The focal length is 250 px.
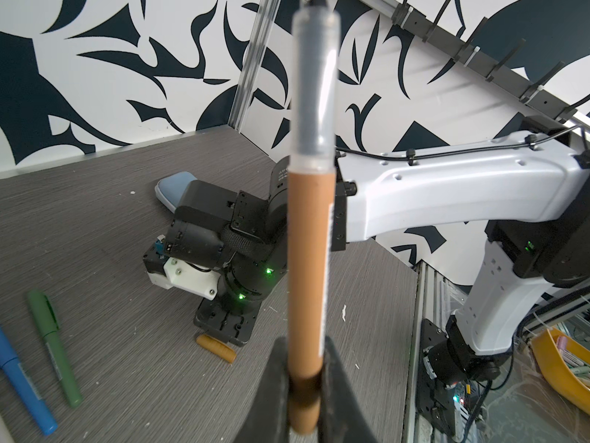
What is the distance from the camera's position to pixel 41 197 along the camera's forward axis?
0.394 m

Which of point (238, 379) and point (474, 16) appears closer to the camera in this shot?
point (238, 379)

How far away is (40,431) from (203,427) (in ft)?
0.487

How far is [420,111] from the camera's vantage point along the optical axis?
588mm

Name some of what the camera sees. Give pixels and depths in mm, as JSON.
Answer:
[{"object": "orange-brown pen", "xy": [308, 268], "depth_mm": 56}]

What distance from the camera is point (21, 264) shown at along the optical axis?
327mm

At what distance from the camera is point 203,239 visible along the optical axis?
0.708 feet

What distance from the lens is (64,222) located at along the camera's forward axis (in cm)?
38.4

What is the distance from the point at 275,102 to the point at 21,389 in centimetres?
73.3

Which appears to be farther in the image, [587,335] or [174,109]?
[587,335]

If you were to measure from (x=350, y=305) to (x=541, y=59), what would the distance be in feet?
1.911

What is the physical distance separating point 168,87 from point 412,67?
0.571 meters

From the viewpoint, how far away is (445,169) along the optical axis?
0.187 metres

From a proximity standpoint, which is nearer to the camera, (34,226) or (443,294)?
(34,226)

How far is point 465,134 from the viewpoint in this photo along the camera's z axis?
56.6 cm

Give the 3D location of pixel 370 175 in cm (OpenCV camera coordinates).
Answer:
(5.8, -3.4, 18.8)

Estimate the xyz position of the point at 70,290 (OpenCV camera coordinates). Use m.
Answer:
(-0.291, 0.083, 0.331)

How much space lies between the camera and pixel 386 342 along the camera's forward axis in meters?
0.490
